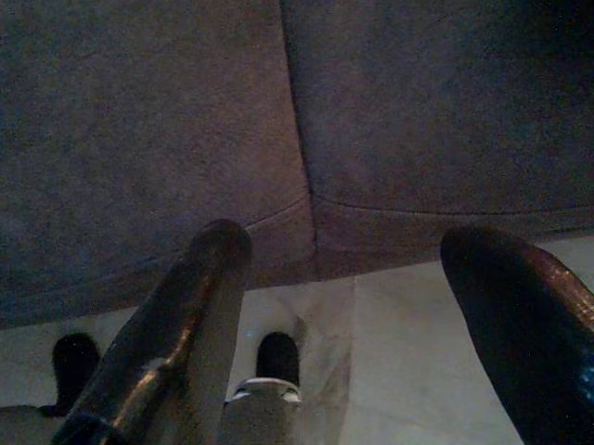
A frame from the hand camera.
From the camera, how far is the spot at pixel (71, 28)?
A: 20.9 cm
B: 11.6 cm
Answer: A
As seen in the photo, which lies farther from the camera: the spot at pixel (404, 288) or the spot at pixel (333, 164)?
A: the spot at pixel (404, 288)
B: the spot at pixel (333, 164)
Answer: A
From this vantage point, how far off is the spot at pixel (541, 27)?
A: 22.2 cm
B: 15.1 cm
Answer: A
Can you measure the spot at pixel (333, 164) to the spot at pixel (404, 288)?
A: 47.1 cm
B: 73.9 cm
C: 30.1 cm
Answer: A
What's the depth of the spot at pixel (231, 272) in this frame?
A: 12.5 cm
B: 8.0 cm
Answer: B
